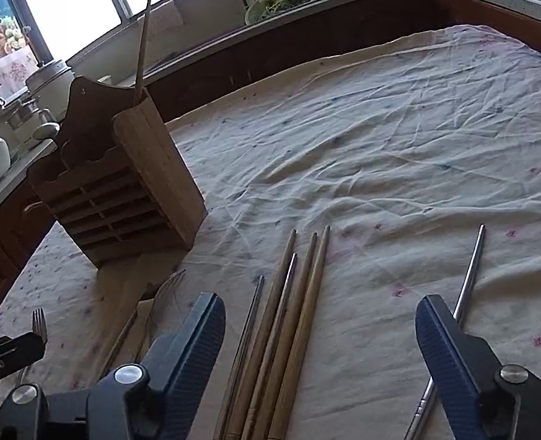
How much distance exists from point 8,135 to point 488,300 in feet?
6.29

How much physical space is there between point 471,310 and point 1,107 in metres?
2.15

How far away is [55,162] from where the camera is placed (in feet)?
1.21

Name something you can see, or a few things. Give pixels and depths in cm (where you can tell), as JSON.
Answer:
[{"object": "lone curved metal chopstick", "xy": [459, 308]}, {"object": "thin metal chopstick", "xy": [242, 349], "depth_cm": 23.4}]

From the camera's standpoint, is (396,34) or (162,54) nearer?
(396,34)

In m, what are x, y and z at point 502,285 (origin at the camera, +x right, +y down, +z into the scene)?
(0.127, 0.038, 0.181)

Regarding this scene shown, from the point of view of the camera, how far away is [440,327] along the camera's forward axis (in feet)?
0.30

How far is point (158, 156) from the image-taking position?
1.091ft

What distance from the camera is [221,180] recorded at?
1.429 feet

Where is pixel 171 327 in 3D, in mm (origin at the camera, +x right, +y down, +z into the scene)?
(-77, 82, 279)

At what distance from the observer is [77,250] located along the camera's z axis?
0.47m

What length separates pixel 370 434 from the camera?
157 millimetres

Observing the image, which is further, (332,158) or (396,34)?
(396,34)

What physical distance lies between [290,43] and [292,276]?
114.8 centimetres

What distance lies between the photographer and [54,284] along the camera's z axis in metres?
0.42

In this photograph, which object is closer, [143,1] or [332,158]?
[332,158]

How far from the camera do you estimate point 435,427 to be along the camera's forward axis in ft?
0.47

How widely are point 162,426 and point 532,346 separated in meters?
0.17
